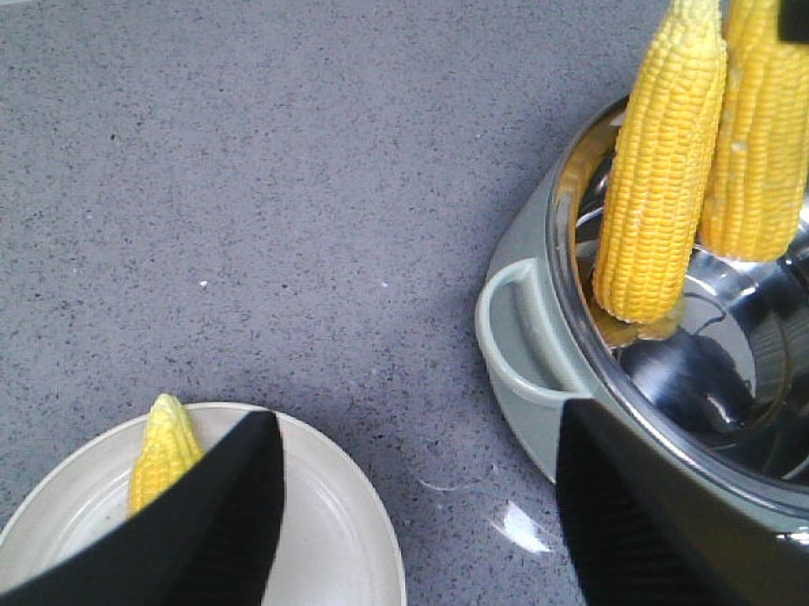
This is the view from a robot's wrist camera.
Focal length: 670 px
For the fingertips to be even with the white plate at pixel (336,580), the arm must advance 6 inches.
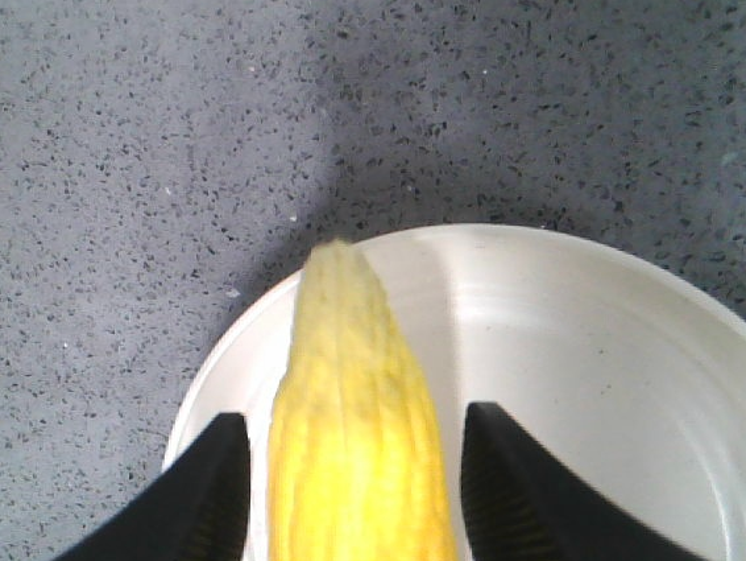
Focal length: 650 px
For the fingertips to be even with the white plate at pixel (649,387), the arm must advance 2 inches.
